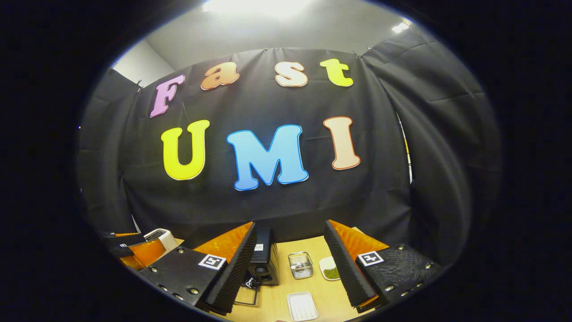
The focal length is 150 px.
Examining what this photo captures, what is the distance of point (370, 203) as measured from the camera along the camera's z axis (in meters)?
0.640

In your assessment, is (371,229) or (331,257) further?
(371,229)

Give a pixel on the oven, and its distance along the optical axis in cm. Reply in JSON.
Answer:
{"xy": [263, 259], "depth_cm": 31.1}

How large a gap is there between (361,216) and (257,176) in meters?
0.596

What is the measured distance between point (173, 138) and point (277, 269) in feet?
2.720

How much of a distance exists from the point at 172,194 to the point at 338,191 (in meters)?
0.863

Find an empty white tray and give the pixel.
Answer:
[303,307]

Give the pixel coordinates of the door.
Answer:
(246,295)

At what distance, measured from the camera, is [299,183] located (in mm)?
630

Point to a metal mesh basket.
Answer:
(300,265)

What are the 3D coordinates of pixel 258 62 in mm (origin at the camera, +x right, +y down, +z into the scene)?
(-162, -674, 617)

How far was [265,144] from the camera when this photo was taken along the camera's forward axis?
61.9cm

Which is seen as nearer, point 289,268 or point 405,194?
point 289,268

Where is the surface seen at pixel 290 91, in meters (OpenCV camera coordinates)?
(0.020, -0.414, 0.629)

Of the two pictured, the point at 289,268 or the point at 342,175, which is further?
the point at 342,175

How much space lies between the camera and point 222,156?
23.72 inches

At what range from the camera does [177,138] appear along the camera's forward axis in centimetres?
56.9

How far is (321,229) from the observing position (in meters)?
0.633

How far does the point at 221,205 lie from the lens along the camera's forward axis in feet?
1.964

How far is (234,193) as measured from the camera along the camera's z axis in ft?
1.991

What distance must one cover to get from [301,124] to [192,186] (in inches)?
24.71
